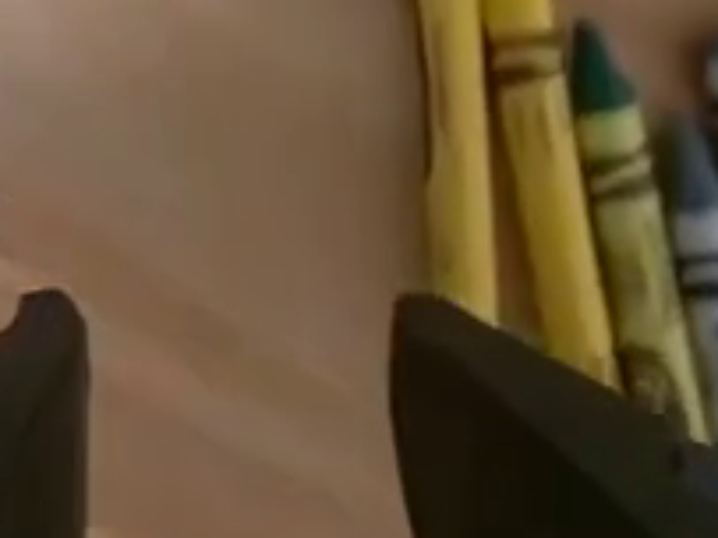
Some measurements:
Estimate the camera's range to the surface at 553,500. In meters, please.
About 0.078 m
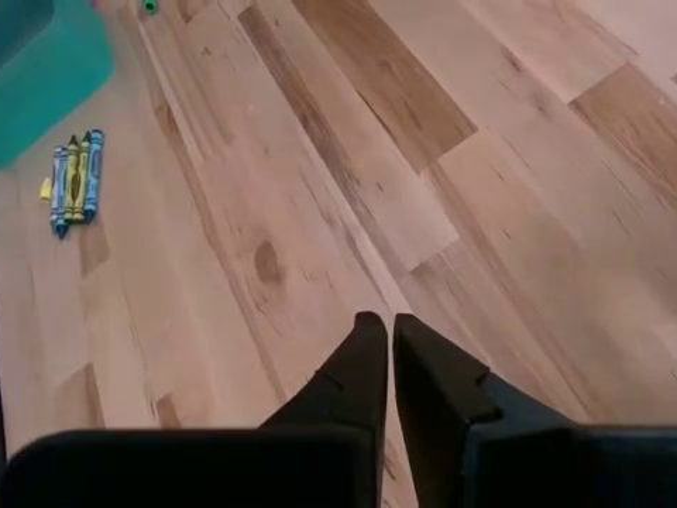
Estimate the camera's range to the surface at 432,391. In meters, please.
About 0.072 m
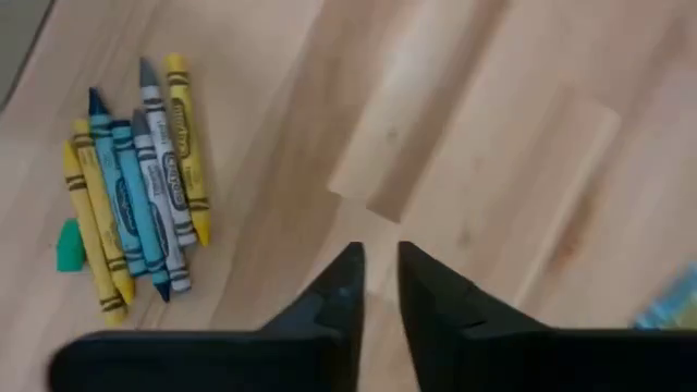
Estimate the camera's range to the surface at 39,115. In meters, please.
About 0.162 m
